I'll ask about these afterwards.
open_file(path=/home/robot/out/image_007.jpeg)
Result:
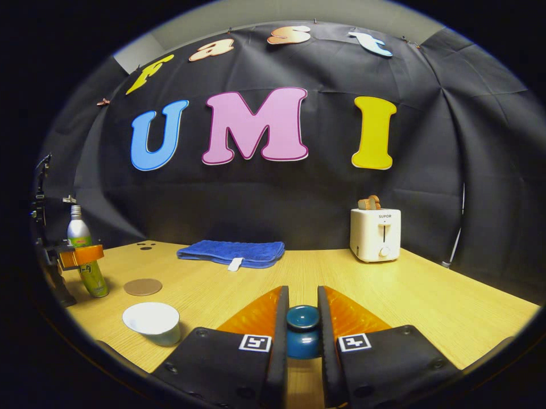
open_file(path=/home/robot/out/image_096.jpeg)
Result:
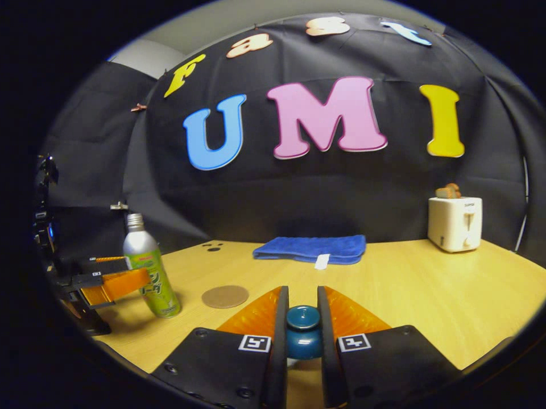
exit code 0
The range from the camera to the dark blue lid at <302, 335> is 3.2 in.
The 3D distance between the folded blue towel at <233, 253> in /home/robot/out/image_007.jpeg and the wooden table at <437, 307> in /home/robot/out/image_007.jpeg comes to 23.4 in.
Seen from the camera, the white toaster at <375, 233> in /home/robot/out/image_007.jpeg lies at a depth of 17.0 in.
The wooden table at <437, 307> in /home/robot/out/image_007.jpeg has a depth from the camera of 6.3 in.
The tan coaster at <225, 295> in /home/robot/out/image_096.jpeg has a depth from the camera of 12.9 in.
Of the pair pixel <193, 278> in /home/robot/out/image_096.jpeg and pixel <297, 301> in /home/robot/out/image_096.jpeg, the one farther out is pixel <193, 278> in /home/robot/out/image_096.jpeg.
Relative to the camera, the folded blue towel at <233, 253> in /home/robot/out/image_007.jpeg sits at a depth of 23.5 in.
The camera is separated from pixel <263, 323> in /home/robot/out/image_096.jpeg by 3.3 in.
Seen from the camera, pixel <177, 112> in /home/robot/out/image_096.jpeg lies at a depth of 28.0 in.
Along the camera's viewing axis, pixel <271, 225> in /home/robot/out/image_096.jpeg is 29.3 in out.
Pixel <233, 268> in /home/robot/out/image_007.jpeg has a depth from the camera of 19.5 in.
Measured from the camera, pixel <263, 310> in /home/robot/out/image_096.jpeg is 3.9 in away.
